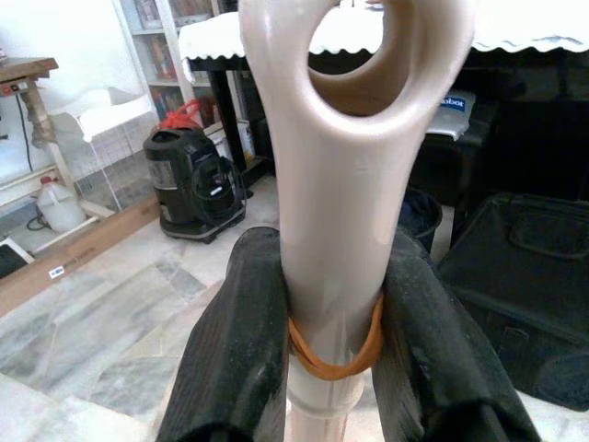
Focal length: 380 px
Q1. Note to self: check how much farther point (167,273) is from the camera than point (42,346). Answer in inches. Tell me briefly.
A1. 8.5 inches more distance.

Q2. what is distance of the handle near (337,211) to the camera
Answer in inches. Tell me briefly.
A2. Somewhere near 2.4 inches.

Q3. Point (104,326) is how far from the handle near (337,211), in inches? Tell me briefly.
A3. ~51.5 inches

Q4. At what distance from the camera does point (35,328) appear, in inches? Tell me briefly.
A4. About 47.2 inches.

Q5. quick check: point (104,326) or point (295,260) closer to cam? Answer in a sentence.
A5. Point (295,260) is closer.

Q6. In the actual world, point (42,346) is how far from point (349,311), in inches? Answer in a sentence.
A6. They're about 53.8 inches apart.

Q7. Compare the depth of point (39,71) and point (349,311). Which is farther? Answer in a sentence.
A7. It's point (39,71).

